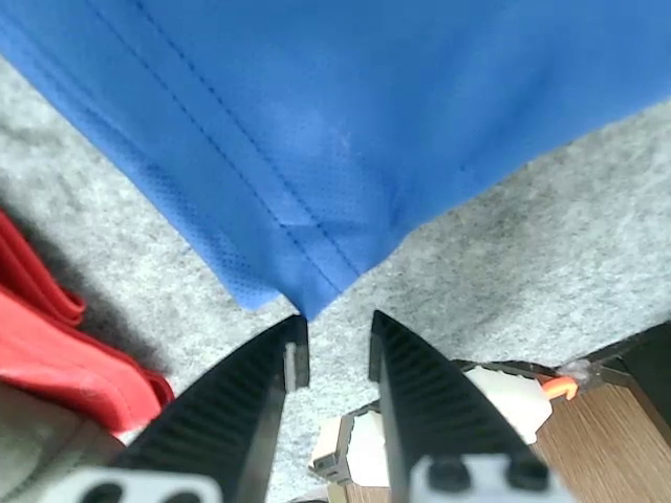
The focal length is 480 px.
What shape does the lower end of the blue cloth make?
It narrows to a rough point, like the corner of a triangle.
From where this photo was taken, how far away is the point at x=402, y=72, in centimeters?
11.2 cm
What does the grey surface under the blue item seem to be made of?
It looks like a felt-like fabric with a speckled texture.
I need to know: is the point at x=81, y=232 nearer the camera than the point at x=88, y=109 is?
no
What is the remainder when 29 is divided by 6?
5
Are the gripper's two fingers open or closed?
Open, with a gap between them
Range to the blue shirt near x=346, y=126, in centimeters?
12.0 cm
